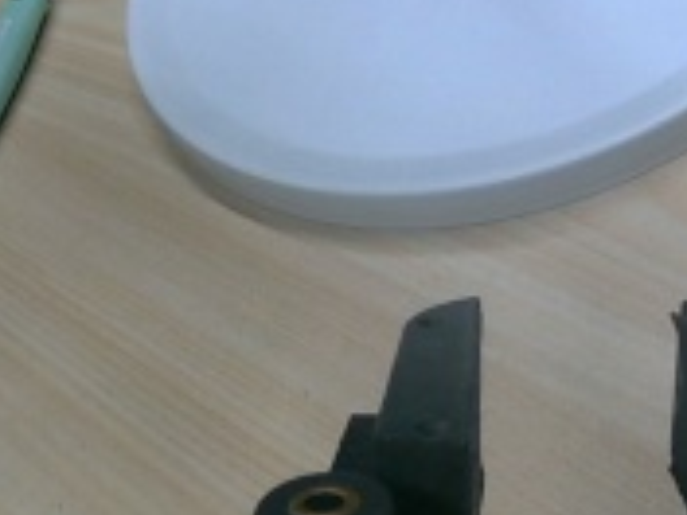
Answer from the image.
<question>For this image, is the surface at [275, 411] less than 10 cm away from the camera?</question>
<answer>no</answer>
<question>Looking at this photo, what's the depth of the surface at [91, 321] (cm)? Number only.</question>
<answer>22.0</answer>
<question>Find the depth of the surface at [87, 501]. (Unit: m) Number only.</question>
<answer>0.191</answer>
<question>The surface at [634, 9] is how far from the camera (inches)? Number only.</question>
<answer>7.9</answer>
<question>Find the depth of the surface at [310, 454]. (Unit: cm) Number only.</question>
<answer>17.7</answer>
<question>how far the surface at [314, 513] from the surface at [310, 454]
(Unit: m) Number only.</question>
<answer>0.108</answer>
